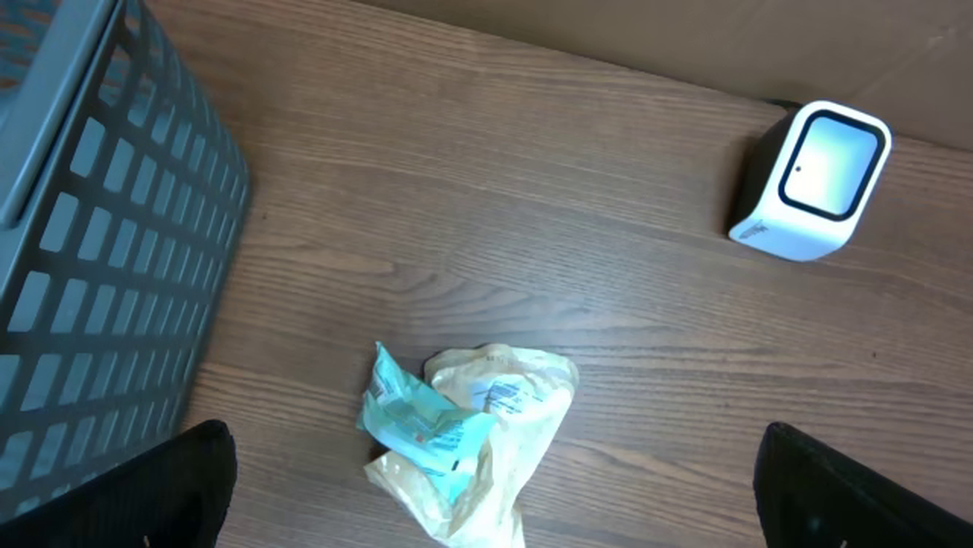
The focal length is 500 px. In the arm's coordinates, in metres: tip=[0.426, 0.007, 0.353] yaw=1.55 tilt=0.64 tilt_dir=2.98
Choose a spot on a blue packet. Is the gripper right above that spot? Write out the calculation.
Blue packet: at (437, 433)
Where the gripper would land: (446, 383)
Offset right in the picture ≈ -0.007 m
Offset up in the picture ≈ -0.036 m
Picture right, in the arm's axes = (cos(yaw), sin(yaw)) = (cos(1.55), sin(1.55)) = (0.021, 1.000)
Picture up, in the arm's axes = (-sin(yaw), cos(yaw)) = (-1.000, 0.021)
Move = offset right × picture right + offset up × picture up = -0.007 × (0.021, 1.000) + (-0.036) × (-1.000, 0.021) = (0.036, -0.008) m
New position = tip + move = (0.426, 0.007) + (0.036, -0.008) = (0.462, -0.001) m
Distance to move = √(0.036² + (-0.008)²) = 0.037 m
Lined up (within 0.02 m)? 0.037 ≥ 0.02, so no
